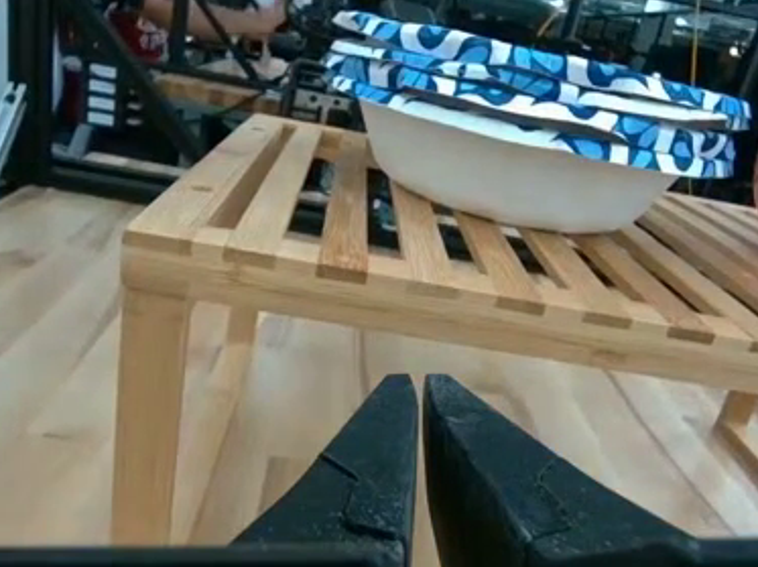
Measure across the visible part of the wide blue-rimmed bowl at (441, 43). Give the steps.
Actual size ~ 16.5 cm
Edge pixels: (333, 19), (749, 108)
Size in the image = sqrt((749 - 333)**2 + (108 - 19)**2) = 425 px
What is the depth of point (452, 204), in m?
0.268
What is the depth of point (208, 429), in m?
0.380
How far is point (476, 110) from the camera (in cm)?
22.1
